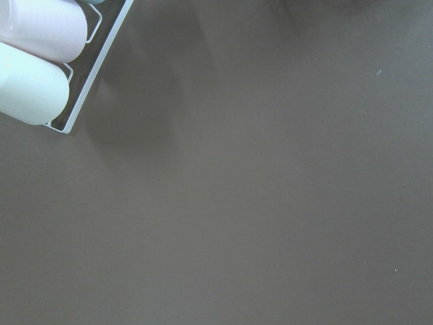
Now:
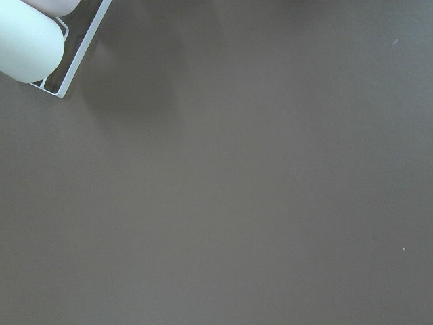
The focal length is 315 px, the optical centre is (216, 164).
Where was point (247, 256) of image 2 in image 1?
[245, 280]
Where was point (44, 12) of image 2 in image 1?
[51, 61]
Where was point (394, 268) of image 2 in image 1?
[386, 289]
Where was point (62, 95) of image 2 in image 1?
[68, 132]
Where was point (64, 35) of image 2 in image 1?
[69, 77]
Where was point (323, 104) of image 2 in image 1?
[312, 133]
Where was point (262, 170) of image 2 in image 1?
[257, 198]
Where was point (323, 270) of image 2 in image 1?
[318, 292]
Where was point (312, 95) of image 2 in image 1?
[302, 125]
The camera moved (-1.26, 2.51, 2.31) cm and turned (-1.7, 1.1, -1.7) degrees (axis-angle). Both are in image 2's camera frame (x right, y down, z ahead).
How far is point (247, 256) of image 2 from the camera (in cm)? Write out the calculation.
Same point in image 1: (245, 280)
Lens distortion: small
With the camera's turn undone = (245, 280) rotated by (1.7, -1.1, 1.7) degrees = (235, 270)
Disparity in y = 270 - 256 = 14 px
Pixels from centre = 270 - 164 = 106 px
Depth = (focal length · move down - pixels from centre · move ahead) / disparity = (315 · 2.51 - 106 · 2.31) / 14 = (790.65 - 244.86) / 14 = 545.79 / 14 = 39.0 cm
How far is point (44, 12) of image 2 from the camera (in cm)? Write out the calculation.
Same point in image 1: (51, 61)
Lens distortion: small
With the camera's turn undone = (51, 61) rotated by (1.7, -1.1, 1.7) degrees = (45, 44)
Disparity in y = 44 - 12 = 32 px
Pixels from centre = 44 - 164 = -120 px
Depth = (focal length · move down - pixels from centre · move ahead) / disparity = (315 · 2.51 - (-120) · 2.31) / 32 = (790.65 - (-277.2)) / 32 = 1067.85 / 32 = 33.4 cm
